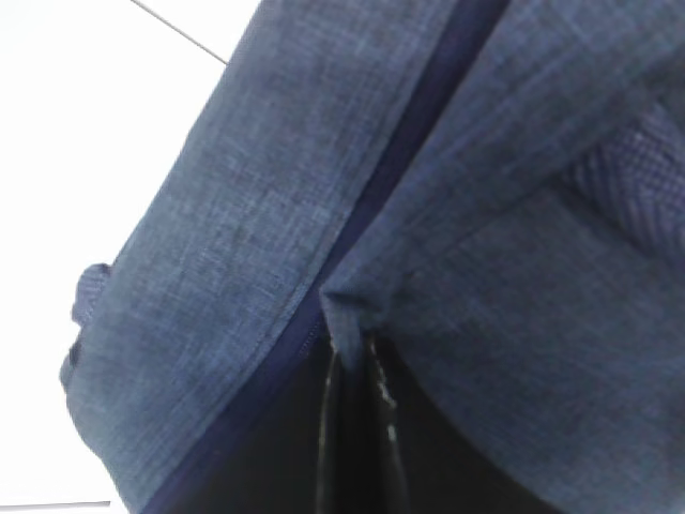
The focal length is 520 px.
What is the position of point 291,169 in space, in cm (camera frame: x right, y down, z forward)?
(-1.3, -1.8, 13.5)

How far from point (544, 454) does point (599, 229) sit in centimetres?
5.7

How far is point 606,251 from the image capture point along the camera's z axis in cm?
12.3

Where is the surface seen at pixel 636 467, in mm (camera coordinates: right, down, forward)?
(73, 57, 132)

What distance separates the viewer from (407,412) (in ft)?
0.284

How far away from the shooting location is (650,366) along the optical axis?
0.129m

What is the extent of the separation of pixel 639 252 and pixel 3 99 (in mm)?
422

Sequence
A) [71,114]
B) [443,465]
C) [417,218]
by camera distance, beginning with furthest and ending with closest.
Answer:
[71,114] > [417,218] > [443,465]

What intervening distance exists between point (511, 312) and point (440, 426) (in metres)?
0.054

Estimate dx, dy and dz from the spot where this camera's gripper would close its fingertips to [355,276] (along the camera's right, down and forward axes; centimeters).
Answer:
(0.1, -2.3, 0.7)

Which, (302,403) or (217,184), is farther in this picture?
(217,184)

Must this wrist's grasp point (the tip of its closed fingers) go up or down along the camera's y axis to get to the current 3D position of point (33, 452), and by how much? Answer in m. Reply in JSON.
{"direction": "down", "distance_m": 0.141}

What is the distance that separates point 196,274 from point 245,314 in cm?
1.7

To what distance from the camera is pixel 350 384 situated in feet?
0.368

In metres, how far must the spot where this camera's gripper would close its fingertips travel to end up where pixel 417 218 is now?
0.040

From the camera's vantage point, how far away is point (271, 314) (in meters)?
0.138

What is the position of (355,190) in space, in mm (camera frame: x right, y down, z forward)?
(3, -13, 133)

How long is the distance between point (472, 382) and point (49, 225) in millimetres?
369

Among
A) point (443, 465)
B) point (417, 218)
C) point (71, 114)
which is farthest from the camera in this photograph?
point (71, 114)

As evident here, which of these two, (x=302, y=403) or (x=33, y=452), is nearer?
(x=302, y=403)

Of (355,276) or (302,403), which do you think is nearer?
(302,403)

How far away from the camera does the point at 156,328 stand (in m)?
0.146

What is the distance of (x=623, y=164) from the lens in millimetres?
118

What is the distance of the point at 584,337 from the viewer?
12.7 cm

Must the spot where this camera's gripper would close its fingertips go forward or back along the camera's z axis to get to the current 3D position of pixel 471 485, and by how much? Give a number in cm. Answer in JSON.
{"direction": "back", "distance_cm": 5.4}

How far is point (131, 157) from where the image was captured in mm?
435

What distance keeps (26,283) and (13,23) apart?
0.193 m
